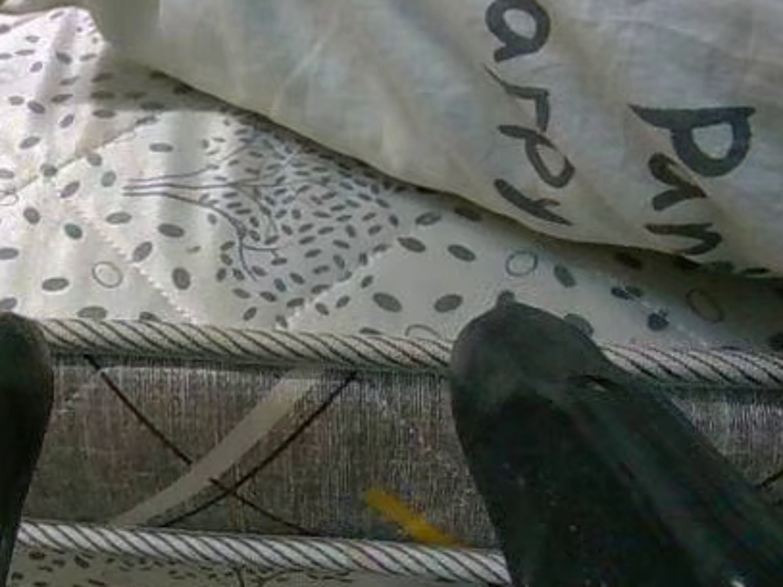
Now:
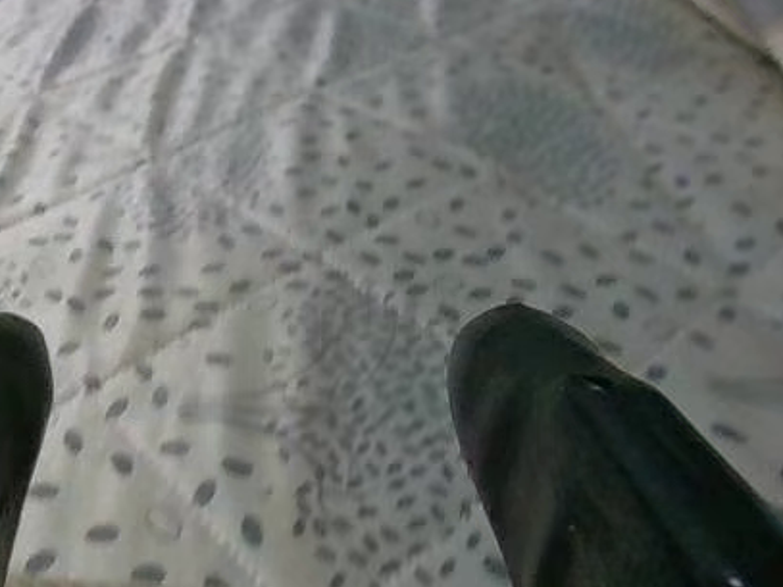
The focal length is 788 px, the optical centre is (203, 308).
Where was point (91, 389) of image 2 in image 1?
[48, 175]
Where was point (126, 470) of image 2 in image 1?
[76, 236]
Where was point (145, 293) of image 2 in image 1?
[98, 96]
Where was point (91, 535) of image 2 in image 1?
[45, 285]
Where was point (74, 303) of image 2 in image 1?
[34, 106]
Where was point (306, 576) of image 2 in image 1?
[225, 310]
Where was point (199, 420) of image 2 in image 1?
[140, 196]
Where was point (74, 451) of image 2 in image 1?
[32, 223]
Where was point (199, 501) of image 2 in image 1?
[137, 257]
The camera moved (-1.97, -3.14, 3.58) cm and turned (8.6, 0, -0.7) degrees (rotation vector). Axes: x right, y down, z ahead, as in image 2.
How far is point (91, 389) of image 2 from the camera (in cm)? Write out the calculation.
In image 1: (48, 175)
Lens distortion: small
Without the rotation = (48, 175) rotated by (-8.6, 0, 0.7) degrees = (51, 293)
Disparity in y = 293 - 389 = -96 px
Pixels from centre = 293 - 308 = -15 px
Depth = (focal length · move down - pixels from centre · move ahead) / disparity = (788 · (-3.14) - (-15) · 3.58) / (-96) = (-2474.32 - (-53.7)) / (-96) = -2420.62 / (-96) = 25.2 cm
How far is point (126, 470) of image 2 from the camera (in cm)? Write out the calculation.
In image 1: (76, 236)
Lens distortion: small
Without the rotation = (76, 236) rotated by (-8.6, 0, 0.7) degrees = (76, 353)
Disparity in y = 353 - 470 = -117 px
Pixels from centre = 353 - 308 = 45 px
Depth = (focal length · move down - pixels from centre · move ahead) / disparity = (788 · (-3.14) - 45 · 3.58) / (-117) = (-2474.32 - 161.1) / (-117) = -2635.42 / (-117) = 22.5 cm
